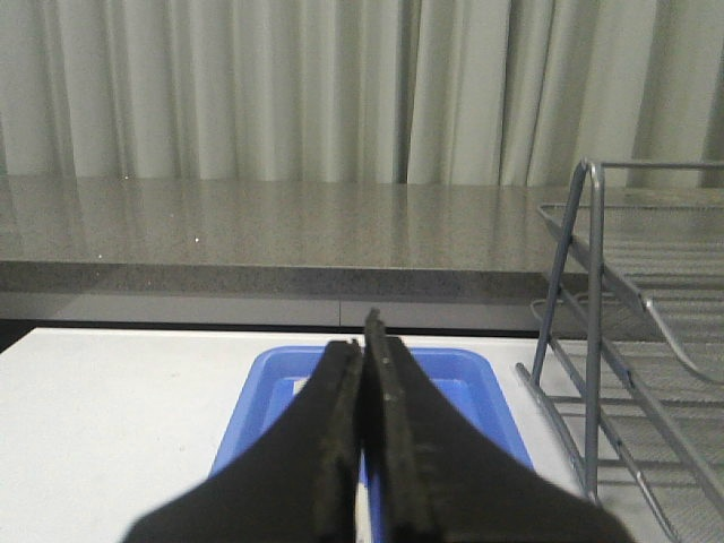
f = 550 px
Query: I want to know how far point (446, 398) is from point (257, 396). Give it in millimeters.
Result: About 505mm
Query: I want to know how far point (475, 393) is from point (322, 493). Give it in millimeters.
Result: About 557mm
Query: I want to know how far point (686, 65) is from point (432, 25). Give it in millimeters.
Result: About 559mm
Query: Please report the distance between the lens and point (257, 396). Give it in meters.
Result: About 0.564m
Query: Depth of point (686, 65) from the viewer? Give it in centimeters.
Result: About 121.8cm
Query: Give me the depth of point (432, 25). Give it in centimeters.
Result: About 120.9cm
